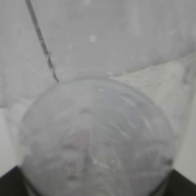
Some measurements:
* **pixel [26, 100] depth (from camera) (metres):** 0.352
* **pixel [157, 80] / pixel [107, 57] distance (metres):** 0.099
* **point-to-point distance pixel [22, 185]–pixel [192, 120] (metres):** 0.238
